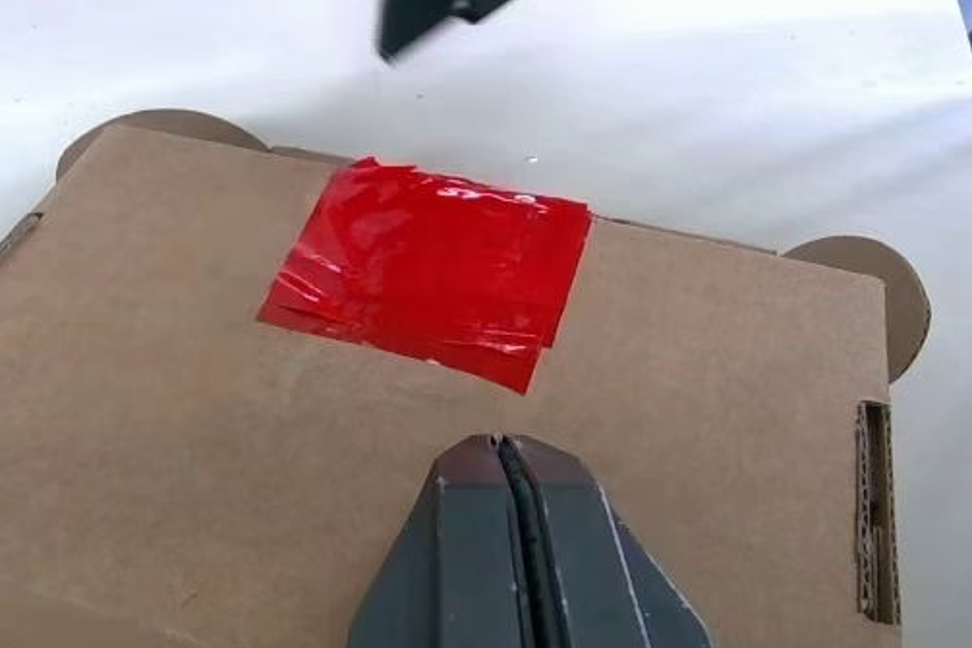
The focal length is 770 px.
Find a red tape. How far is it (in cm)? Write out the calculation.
Position in the image: (428, 273)
Endpoints: (304, 229), (567, 302)
Size in the image = √((567 − 304)² + (302 − 229)²) = 273 px
Physical size ≈ 4.4 cm
Depth = focal length × physical size / size in the image = 770 × 4.4 / 273 = 12.4 cm
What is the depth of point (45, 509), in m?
0.096
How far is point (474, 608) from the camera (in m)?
0.062
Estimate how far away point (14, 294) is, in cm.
11.6
